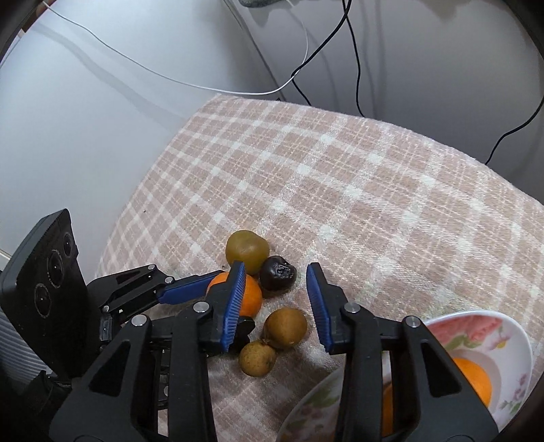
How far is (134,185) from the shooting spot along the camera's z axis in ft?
1.005

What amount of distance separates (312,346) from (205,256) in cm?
12.0

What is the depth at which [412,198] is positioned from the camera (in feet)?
0.429

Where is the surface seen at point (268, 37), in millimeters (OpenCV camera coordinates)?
(-10, -343, 299)

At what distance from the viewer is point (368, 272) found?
0.411 feet

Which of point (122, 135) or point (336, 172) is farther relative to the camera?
point (122, 135)

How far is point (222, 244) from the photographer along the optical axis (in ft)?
0.594

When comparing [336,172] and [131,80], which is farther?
[131,80]

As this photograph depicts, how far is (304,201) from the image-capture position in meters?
0.167

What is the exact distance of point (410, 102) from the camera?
24.8 centimetres

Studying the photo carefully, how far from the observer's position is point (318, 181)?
0.169m

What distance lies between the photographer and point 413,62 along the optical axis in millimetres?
183

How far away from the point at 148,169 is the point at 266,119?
223mm

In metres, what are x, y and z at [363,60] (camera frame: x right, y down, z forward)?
(0.141, -0.243, 0.242)

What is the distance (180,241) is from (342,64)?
0.362m

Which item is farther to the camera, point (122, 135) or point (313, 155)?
point (122, 135)

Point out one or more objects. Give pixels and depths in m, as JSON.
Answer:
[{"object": "dark fruit", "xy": [278, 273], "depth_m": 0.133}]

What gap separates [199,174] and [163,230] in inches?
3.15
